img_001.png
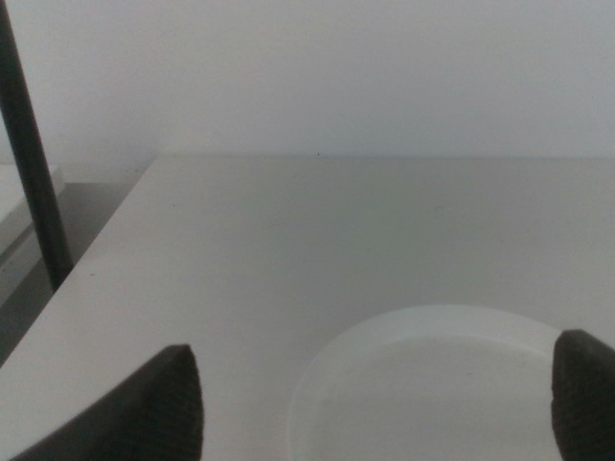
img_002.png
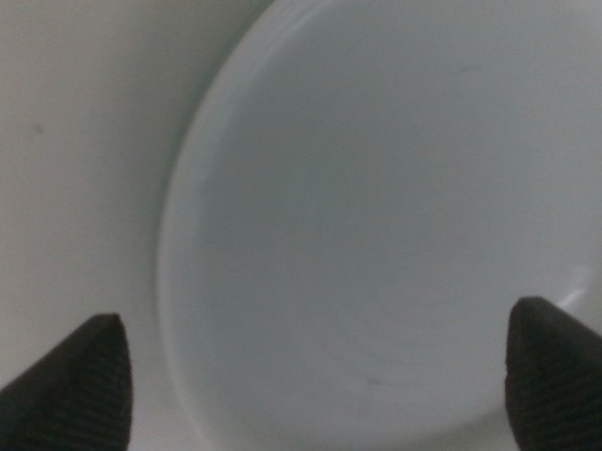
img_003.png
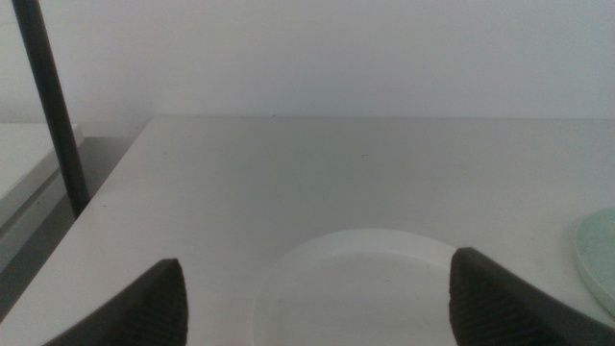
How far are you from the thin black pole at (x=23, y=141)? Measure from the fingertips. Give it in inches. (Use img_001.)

14.7 inches

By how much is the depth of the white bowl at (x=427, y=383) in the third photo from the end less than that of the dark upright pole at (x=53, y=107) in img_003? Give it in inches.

2.4 inches

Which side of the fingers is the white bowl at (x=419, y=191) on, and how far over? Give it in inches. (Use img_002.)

right 1.3 inches

